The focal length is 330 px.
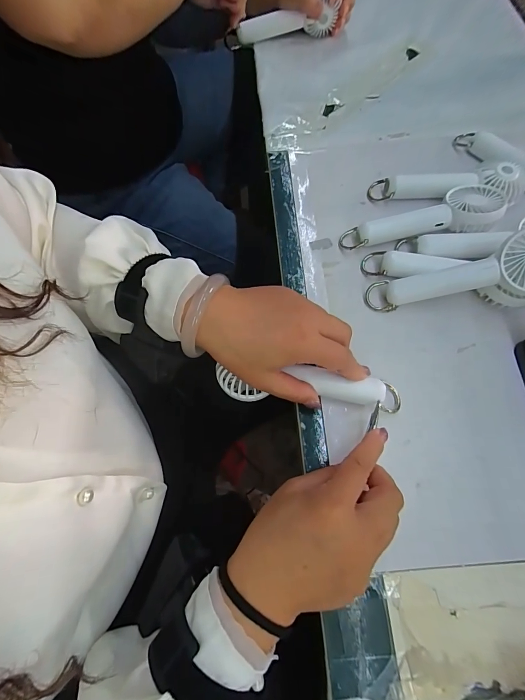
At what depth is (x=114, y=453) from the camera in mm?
232

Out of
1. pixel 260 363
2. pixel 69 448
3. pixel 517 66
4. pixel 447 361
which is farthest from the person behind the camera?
pixel 517 66

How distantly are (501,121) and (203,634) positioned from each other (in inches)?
24.85

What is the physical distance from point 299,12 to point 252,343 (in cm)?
51.5

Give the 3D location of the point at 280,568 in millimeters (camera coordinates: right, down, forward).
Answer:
(11, 136, 209)

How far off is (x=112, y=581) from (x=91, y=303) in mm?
219

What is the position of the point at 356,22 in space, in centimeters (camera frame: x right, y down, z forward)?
(13.9, -48.8, 49.8)

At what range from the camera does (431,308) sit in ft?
1.101

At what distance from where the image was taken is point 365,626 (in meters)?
0.247

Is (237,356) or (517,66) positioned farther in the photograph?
(517,66)

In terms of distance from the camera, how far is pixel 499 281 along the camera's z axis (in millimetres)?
297

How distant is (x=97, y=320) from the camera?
297mm

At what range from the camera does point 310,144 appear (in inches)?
16.54

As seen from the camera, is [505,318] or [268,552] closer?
[268,552]

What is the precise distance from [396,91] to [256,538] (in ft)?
1.827

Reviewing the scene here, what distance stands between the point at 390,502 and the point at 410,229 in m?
0.272

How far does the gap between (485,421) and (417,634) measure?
0.177m

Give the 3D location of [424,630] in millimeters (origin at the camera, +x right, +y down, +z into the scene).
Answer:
(118, 205, 244)

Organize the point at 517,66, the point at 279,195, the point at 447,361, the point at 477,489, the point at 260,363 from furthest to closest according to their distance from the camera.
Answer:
the point at 517,66, the point at 279,195, the point at 447,361, the point at 477,489, the point at 260,363

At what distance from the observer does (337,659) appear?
0.240m

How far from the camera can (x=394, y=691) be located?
23.3 centimetres

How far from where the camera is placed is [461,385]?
1.020ft

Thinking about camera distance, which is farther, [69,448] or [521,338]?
[521,338]
